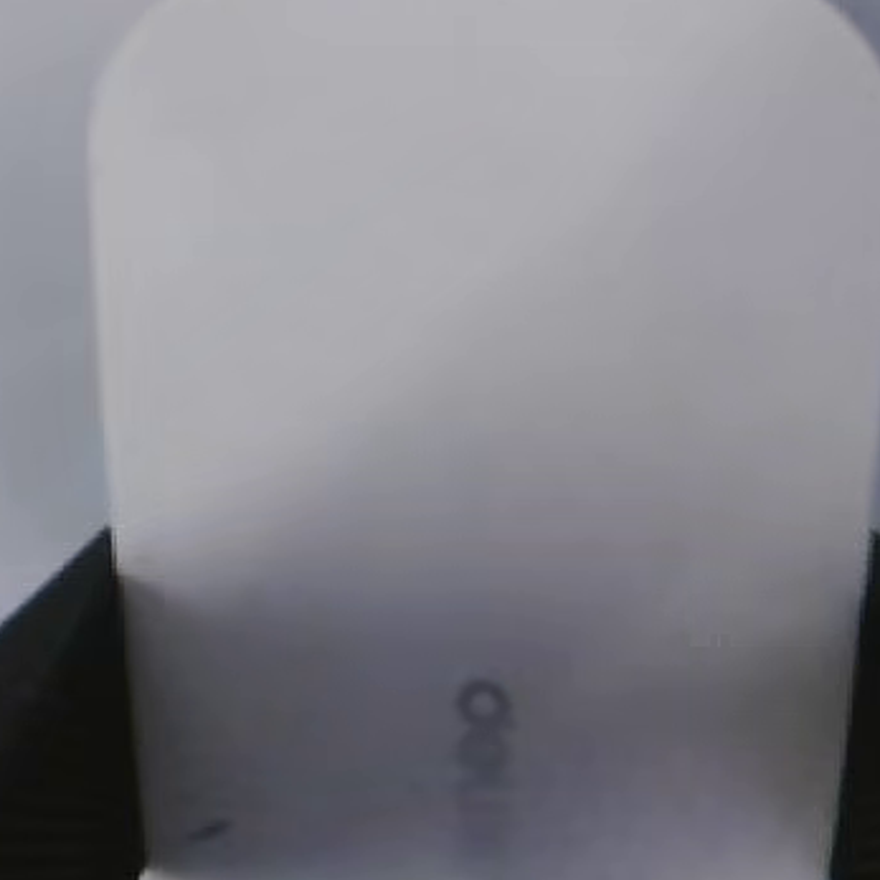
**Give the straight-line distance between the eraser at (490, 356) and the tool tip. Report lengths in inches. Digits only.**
1.3

